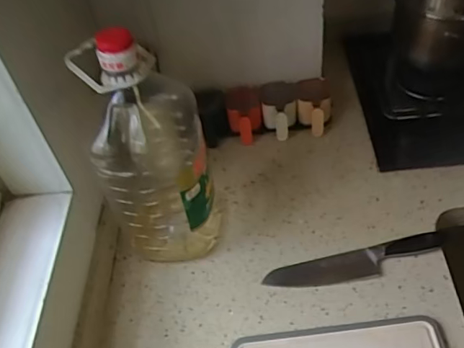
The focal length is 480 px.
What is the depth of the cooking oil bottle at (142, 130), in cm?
67.4
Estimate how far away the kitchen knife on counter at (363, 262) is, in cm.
73.0
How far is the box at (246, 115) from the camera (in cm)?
90.7
